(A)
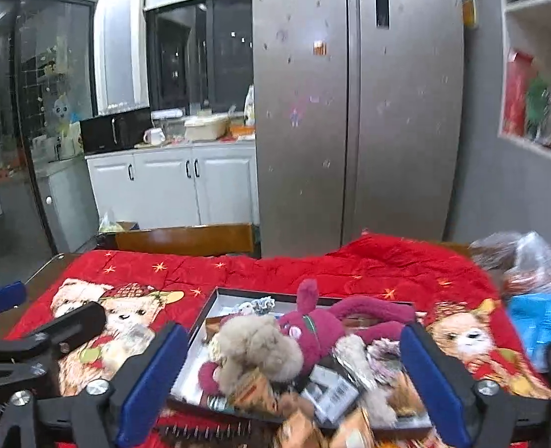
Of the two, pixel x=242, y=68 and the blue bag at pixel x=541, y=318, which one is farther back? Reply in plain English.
Pixel x=242, y=68, by depth.
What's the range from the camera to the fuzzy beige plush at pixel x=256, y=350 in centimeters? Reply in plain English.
The depth is 29.8 cm.
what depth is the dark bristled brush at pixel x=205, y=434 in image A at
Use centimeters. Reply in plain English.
It's about 25.3 cm away.
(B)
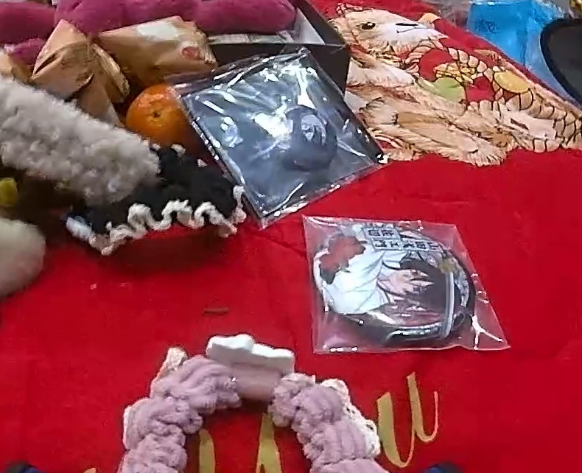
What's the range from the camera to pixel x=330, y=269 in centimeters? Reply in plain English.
It's roughly 15.2 cm from the lens.
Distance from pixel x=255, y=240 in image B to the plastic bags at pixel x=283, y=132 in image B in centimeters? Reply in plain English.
Estimated: 5.3 cm.
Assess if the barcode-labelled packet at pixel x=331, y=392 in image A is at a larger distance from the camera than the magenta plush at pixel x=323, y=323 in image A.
no
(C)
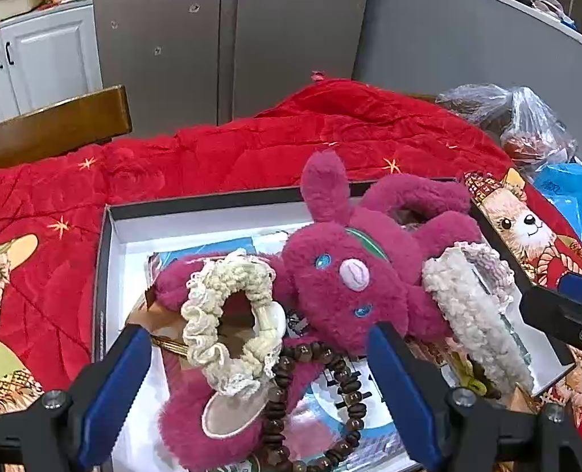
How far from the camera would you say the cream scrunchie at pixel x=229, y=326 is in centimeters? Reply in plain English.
Maybe 17.4 cm.
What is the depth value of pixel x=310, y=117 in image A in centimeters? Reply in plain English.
It's roughly 120.4 cm from the lens.
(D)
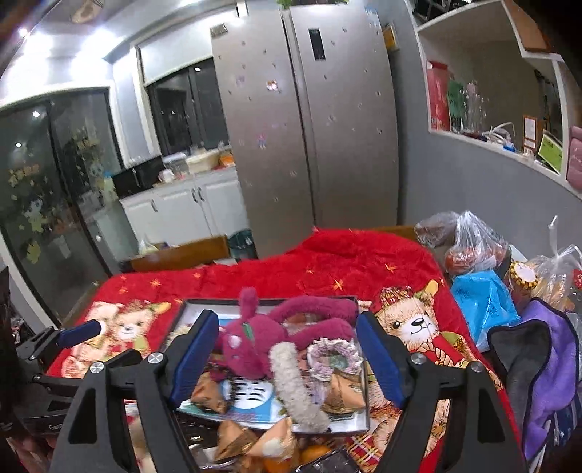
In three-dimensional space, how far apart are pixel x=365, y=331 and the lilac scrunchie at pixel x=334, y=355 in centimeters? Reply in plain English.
I get 21.4 cm.
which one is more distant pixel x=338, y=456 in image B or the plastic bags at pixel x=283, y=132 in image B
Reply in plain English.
The plastic bags at pixel x=283, y=132 in image B is deeper.
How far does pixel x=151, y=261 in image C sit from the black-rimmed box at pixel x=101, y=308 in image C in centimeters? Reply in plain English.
That's roughly 6.1 cm.
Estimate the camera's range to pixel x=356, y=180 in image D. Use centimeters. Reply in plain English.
It's roughly 113.0 cm from the lens.
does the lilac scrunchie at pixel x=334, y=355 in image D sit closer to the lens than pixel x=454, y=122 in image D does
yes
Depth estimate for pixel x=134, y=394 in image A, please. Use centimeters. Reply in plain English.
The depth is 7.6 cm.
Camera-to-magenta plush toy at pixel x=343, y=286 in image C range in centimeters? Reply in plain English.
I'd estimate 18.7 cm.
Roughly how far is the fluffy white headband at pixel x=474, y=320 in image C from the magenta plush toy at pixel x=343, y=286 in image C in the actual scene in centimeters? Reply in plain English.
About 8.4 cm apart.
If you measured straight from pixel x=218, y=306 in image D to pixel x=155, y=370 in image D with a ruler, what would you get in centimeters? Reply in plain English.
About 33.7 cm apart.
